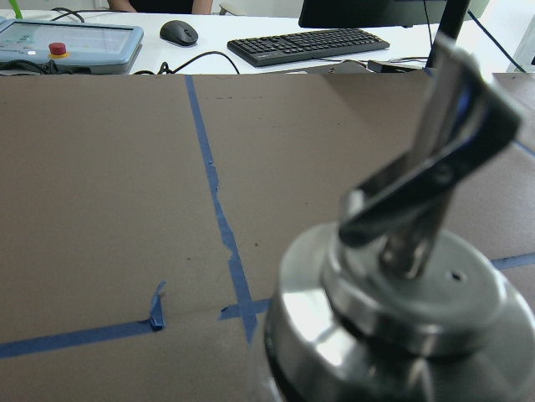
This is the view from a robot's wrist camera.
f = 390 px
If every pixel's x is replaced by image width minus x, does the dark mouse at pixel (180, 32) then sit to the right or left of the grey pendant at pixel (71, 42)?
Answer: Left.
To slide the grey pendant at pixel (71, 42) horizontally in the image until it touches the dark mouse at pixel (180, 32), which way does the grey pendant at pixel (71, 42) move, left or right?
Answer: Right.
